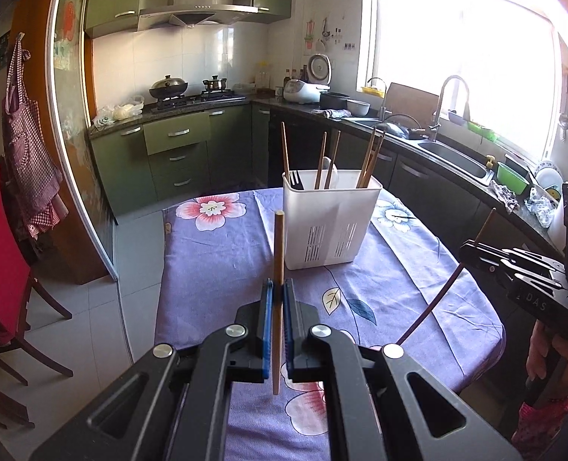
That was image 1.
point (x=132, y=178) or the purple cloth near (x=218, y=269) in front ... purple cloth near (x=218, y=269)
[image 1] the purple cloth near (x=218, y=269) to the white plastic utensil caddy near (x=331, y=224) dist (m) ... 0.205
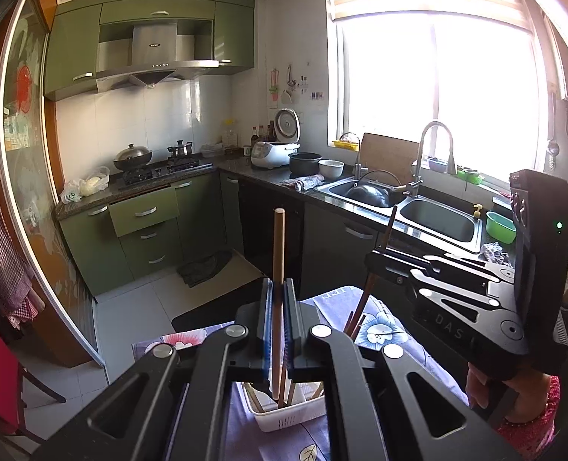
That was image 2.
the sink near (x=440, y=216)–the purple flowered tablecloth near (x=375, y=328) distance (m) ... 0.800
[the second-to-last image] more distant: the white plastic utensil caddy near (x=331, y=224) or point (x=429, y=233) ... point (x=429, y=233)
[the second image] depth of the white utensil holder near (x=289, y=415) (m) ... 0.240
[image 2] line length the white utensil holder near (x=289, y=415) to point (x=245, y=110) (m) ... 2.264
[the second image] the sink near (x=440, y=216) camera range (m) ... 0.974
